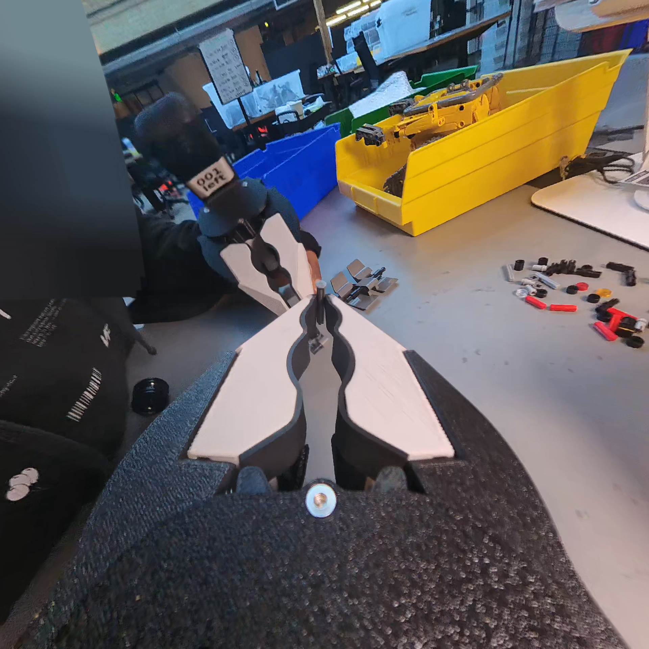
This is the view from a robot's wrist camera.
Can you tell how far the yellow bin at x=456, y=182 is from the camera (cm)? Tell me briefly.
32.4cm or so.
How much distance lies between the yellow bin at x=456, y=182 and pixel x=455, y=401, point to point (cm)? Tell me briefly.
My estimate is 33.5cm.
Camera distance of pixel x=233, y=20 (cm)? Tell me briefly.
Its depth is about 487.8cm.
